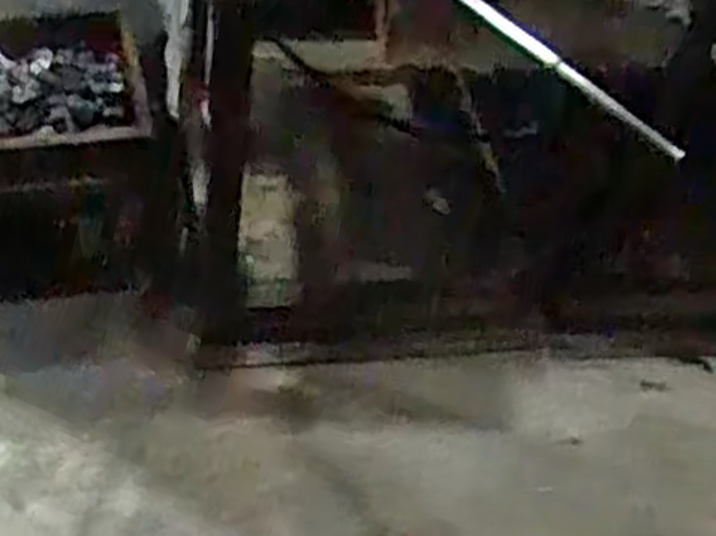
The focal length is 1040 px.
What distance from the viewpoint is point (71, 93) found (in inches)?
68.91

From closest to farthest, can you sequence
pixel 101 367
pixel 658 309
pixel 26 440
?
pixel 26 440 → pixel 101 367 → pixel 658 309

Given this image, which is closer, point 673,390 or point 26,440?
point 26,440

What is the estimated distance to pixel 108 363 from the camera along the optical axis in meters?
1.79

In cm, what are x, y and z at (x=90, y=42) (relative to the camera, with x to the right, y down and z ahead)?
(-48.5, -40.9, 184.2)

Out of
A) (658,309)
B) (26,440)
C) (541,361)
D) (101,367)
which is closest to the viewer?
(26,440)

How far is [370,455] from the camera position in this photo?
5.831 feet

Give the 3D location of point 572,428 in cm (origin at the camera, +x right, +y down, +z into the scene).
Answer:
(38.0, 28.7, 188.7)

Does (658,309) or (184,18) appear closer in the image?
(184,18)

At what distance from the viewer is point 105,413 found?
1.73 meters

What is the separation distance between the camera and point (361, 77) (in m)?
1.96

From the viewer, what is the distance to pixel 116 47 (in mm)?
1801

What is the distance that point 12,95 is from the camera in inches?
67.04

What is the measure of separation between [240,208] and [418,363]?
0.44 meters

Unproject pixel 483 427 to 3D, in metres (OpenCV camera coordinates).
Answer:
(0.221, 0.285, 1.878)

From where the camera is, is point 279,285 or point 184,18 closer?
point 184,18

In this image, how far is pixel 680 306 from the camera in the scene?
88.41 inches

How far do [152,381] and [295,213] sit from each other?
1.397ft

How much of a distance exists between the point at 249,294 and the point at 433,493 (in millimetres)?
549

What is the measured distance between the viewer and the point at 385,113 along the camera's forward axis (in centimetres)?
193.3

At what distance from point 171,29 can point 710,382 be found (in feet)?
3.79

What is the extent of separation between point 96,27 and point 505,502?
1098 millimetres

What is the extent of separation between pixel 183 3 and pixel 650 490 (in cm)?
113.3
